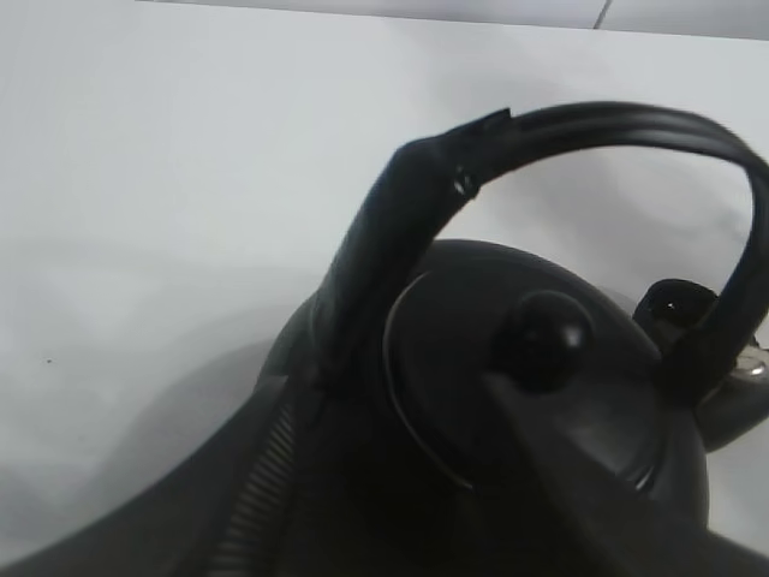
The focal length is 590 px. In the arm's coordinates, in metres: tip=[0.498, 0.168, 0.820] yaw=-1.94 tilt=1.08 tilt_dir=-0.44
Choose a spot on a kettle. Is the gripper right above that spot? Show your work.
Kettle: at (458, 414)
Going straight down, the gripper lands at: (364, 468)
Error right in the picture ~ 0.020 m
Error up in the picture ~ 0.010 m
Picture right, in the arm's axes = (cos(yaw), sin(yaw)) = (cos(-1.94), sin(-1.94)) = (-0.361, -0.933)
Picture up, in the arm's axes = (-sin(yaw), cos(yaw)) = (0.933, -0.361)
Move = error right * picture right + error up * picture up = 0.020 * (-0.361, -0.933) + 0.010 * (0.933, -0.361) = (0.002, -0.022) m
Target = tip + move = (0.498, 0.168) + (0.002, -0.022) = (0.500, 0.146) m
Length of the move = sqrt(0.002**2 + (-0.022)**2) = 0.022 m
Lined up (within 0.02 m)? 0.022 >= 0.02, so no
